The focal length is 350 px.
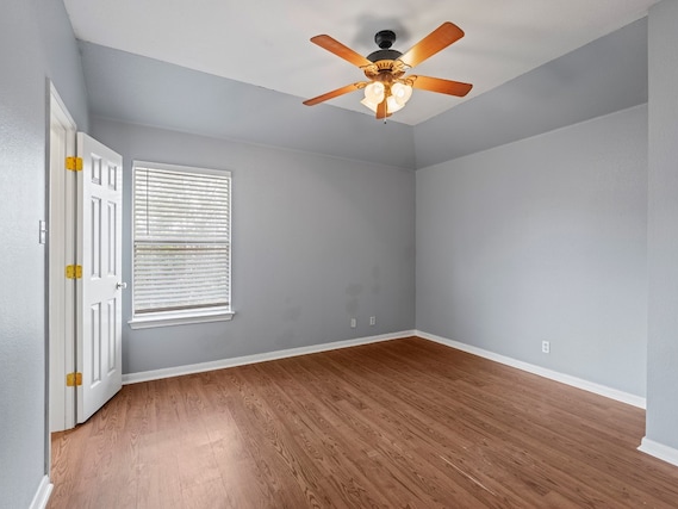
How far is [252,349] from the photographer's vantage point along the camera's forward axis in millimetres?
4135

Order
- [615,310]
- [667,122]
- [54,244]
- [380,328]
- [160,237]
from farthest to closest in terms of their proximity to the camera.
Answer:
[380,328]
[160,237]
[615,310]
[54,244]
[667,122]

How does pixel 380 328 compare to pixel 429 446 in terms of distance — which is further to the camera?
pixel 380 328

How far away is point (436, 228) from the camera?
4.96 meters

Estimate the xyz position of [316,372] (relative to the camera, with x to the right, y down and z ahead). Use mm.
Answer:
(-240, 1278, 3788)

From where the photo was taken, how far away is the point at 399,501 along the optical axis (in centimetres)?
183

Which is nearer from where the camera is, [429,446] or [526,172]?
[429,446]

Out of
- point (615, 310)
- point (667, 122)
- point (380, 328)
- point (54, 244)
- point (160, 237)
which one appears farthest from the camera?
point (380, 328)

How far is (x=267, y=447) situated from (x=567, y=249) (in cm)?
328

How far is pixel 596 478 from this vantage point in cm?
199

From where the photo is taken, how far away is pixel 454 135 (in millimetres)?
4181

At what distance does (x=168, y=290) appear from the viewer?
12.4ft

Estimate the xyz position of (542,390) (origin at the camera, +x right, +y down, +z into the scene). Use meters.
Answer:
(1.93, 1.29, 3.24)

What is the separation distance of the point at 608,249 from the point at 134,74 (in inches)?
177

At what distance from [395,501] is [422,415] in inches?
40.3

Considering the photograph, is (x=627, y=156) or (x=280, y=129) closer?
(x=627, y=156)

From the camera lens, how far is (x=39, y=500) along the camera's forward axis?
1.80m

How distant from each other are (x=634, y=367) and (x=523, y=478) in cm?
179

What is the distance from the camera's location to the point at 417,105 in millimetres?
3801

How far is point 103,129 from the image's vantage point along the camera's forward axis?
344cm

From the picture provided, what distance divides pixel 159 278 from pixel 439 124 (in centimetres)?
361

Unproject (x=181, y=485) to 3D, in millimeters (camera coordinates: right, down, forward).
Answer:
(-886, 1308, 2003)

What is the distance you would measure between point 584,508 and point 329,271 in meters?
3.40
